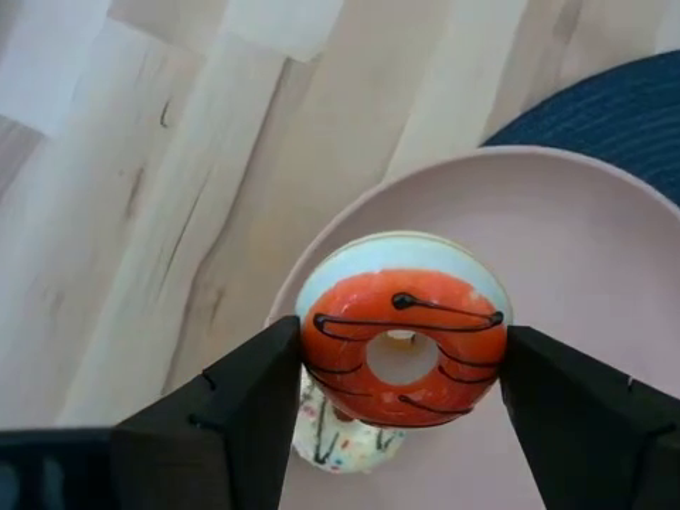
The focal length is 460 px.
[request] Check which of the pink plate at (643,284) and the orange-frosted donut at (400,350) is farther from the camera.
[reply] The pink plate is farther.
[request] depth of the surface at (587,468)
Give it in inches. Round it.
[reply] Approximately 3 in.
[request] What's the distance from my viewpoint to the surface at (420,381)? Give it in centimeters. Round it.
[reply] Estimated at 9 cm.
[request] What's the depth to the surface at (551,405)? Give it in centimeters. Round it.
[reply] 8 cm from the camera.
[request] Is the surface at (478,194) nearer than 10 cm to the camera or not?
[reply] Nope
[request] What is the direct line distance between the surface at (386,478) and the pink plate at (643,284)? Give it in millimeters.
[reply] About 132 mm apart.
